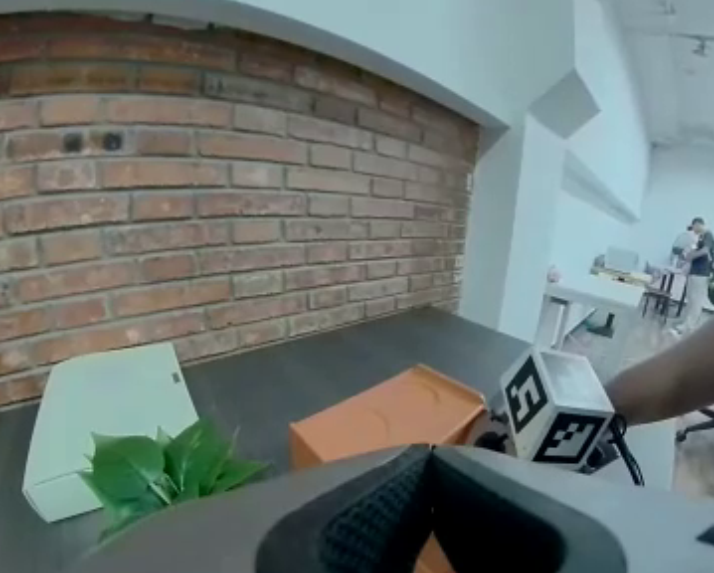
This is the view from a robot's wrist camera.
From the camera's viewpoint, the closer of the point at [440, 30] and the point at [547, 116] is the point at [440, 30].
Measured point to point, the point at [374, 62] and the point at [420, 570] are 88.1 centimetres apart.
Looking through the camera, the point at [448, 359] is about 68.3 centimetres away.
Measured from the camera, the point at [480, 249] is 109.0 centimetres away.
From the point at [547, 116] to the point at [480, 249] it is 59.5 centimetres.
